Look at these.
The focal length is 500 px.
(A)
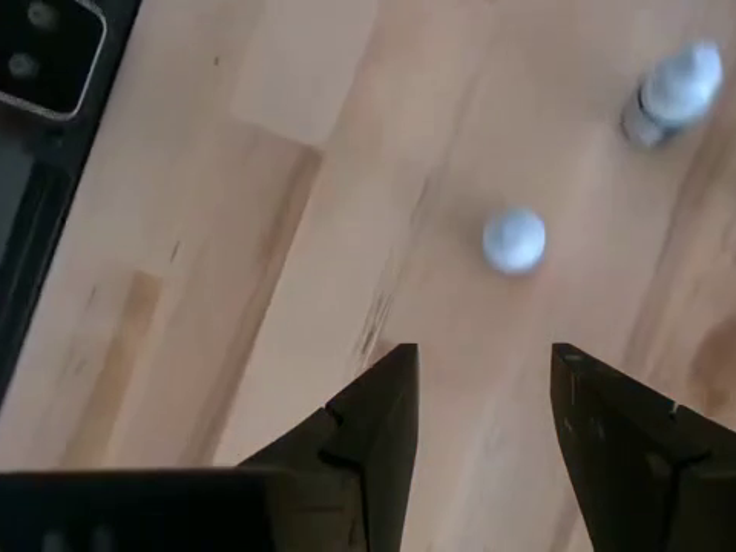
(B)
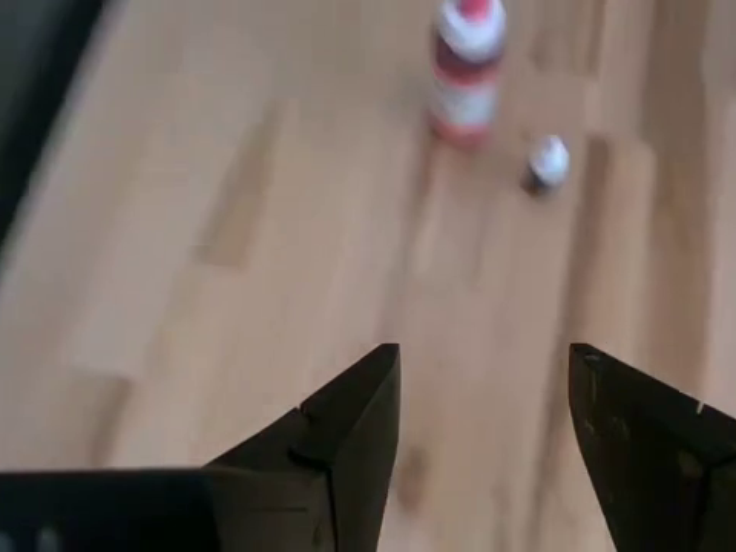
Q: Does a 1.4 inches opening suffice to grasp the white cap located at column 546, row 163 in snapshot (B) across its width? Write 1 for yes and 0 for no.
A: 1
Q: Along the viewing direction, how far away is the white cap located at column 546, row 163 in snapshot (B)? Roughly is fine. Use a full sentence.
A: The distance between the lens and the white cap located at column 546, row 163 in snapshot (B) is 10 inches.
